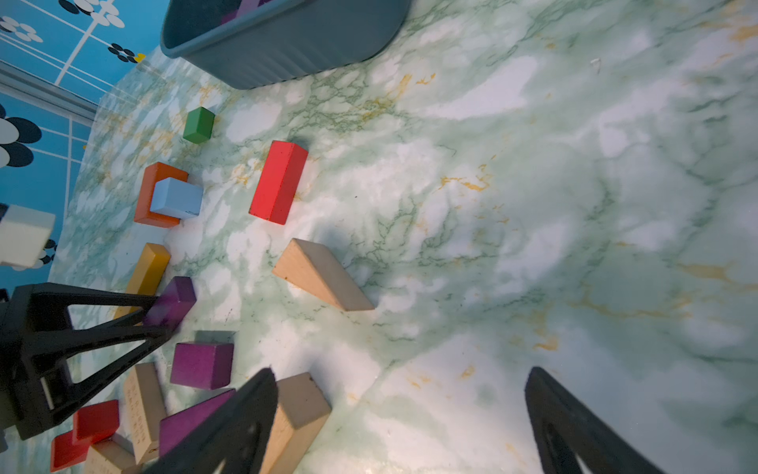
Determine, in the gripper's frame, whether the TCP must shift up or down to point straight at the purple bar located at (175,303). Down
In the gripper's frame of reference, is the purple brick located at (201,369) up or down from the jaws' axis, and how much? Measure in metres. 0.086 metres down
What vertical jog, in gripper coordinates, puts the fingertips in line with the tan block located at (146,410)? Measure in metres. 0.139 metres down
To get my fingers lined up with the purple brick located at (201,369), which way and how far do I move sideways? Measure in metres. 0.145 metres left
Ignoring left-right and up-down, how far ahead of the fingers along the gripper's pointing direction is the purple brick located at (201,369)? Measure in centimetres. Around 7.0 centimetres
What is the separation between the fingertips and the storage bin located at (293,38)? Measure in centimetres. Around 21.2 centimetres
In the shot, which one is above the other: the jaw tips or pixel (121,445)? The jaw tips
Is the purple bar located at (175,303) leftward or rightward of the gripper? Left
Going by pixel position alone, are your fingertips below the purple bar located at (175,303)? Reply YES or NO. YES
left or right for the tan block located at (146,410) Left
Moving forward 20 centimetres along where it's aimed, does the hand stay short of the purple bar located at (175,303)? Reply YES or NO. NO
